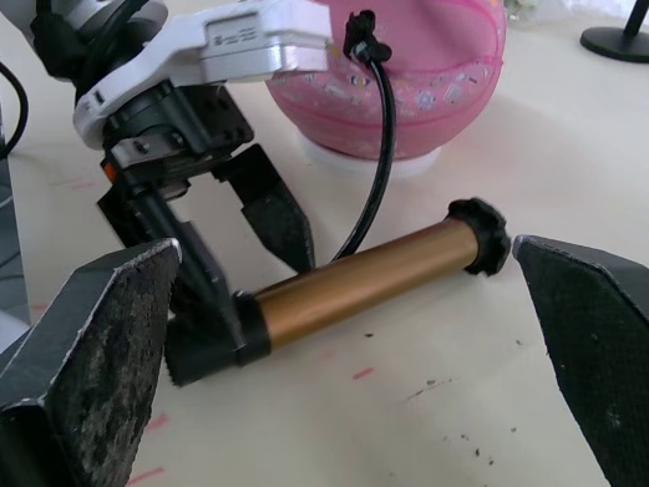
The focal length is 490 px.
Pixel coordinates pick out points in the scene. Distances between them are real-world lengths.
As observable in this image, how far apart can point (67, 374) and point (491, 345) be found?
0.755 feet

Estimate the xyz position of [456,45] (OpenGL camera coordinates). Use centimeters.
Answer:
(7.9, 11.9, -29.3)

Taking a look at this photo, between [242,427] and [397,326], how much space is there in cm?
9.5

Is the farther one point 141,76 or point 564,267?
point 141,76

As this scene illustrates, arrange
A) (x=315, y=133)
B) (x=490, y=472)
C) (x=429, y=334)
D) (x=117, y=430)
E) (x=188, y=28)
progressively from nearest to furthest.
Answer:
(x=117, y=430), (x=188, y=28), (x=490, y=472), (x=429, y=334), (x=315, y=133)

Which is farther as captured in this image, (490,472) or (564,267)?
(490,472)

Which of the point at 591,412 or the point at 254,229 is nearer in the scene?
the point at 591,412

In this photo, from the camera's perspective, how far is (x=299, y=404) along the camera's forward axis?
229 mm

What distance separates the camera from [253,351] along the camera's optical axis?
221 millimetres

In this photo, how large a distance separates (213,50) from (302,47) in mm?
31

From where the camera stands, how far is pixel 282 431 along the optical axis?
0.716 feet

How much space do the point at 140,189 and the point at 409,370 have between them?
151mm

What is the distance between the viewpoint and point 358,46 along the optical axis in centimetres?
29.7

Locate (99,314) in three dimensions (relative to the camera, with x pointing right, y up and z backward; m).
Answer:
(-0.031, -0.010, -0.066)

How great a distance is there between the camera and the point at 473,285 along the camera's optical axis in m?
0.283

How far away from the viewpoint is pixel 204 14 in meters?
0.159

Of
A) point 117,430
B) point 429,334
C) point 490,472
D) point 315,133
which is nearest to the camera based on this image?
point 117,430

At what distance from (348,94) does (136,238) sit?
16.1 cm

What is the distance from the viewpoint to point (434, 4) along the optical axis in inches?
11.61

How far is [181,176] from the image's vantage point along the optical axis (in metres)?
0.210

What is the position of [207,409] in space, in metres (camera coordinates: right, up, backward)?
(-0.054, -0.076, -0.225)

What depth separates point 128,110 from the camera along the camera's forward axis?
0.188 metres

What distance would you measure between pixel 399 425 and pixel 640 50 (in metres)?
0.548
